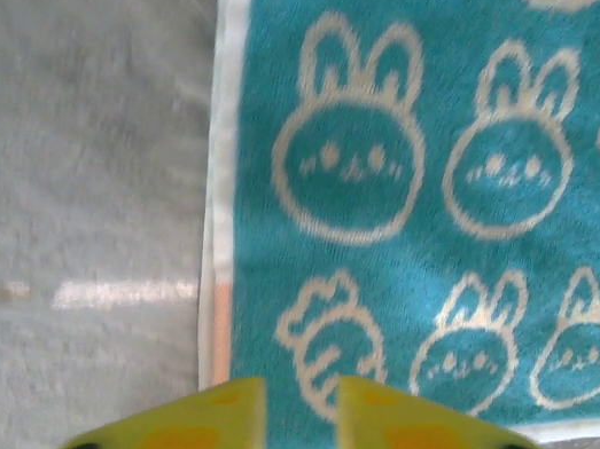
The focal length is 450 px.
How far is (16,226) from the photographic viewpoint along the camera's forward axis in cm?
12.8

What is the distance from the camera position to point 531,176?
0.161 m

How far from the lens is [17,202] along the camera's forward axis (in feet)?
0.413

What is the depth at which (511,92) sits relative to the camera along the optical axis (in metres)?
0.151

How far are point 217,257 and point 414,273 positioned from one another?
6.9 cm

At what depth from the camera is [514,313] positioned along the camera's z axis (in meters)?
0.178

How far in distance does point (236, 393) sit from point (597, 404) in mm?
207

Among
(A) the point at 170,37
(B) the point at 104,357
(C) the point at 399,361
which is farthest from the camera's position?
(C) the point at 399,361

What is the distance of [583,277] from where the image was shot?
18.3cm

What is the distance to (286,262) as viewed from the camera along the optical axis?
149mm

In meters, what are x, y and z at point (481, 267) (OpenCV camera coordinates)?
(0.067, 0.016, 0.167)

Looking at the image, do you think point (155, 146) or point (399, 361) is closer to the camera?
point (155, 146)

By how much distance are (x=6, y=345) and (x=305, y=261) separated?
9.8cm

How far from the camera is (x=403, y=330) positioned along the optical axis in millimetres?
168

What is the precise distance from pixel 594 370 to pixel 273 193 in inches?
6.76

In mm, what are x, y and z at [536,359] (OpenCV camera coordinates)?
(100, 57, 190)

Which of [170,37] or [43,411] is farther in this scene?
[43,411]

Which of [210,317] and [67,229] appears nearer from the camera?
[67,229]

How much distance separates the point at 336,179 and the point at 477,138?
51mm

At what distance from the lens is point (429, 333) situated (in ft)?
0.562

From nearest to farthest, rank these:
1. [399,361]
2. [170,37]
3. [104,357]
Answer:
[170,37]
[104,357]
[399,361]

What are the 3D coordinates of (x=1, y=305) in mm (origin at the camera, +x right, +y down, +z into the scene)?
(-90, 24, 133)

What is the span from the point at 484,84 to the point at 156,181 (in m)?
0.109
